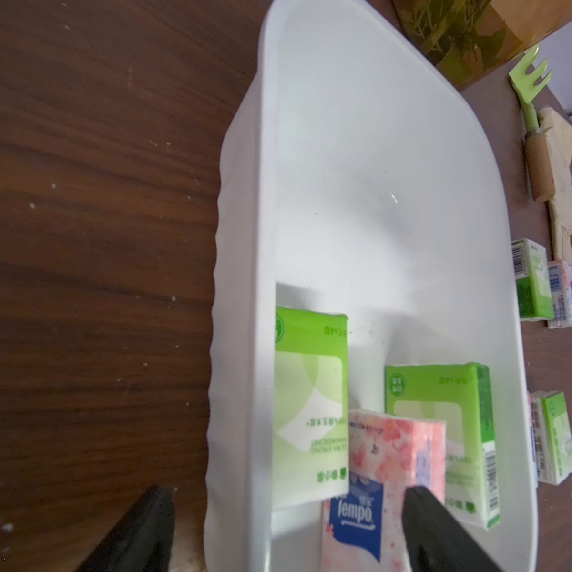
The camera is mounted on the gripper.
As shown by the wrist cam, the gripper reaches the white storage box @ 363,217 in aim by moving up.
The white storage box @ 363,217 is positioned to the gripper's right.
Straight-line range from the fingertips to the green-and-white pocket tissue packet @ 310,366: 4.8 centimeters.
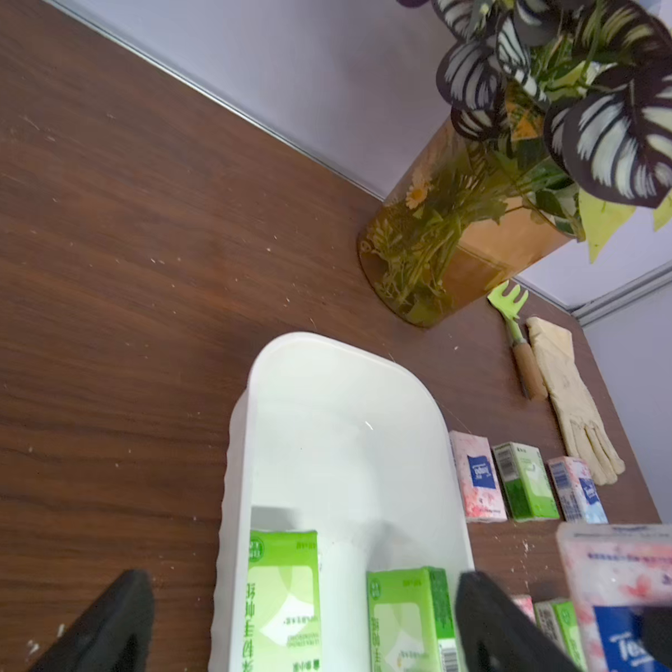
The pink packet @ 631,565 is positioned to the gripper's right.
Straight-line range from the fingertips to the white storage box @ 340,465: 21.0 centimeters.
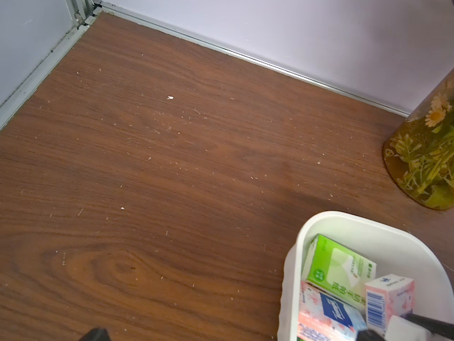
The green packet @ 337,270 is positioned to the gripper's right.
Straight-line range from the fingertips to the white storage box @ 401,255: 24.0 centimeters.
